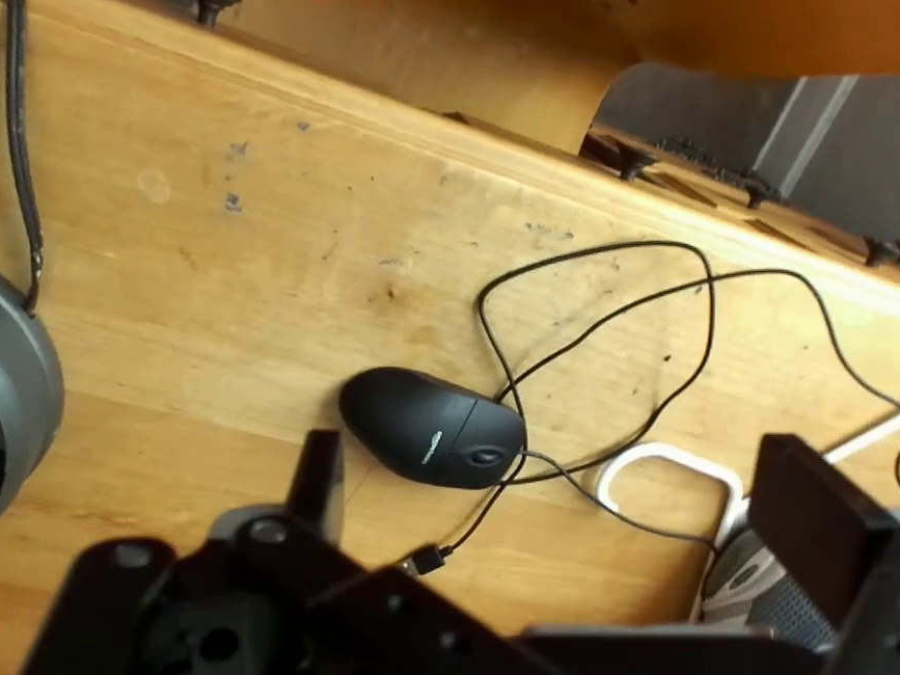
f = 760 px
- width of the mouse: 59 mm
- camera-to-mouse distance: 407 mm
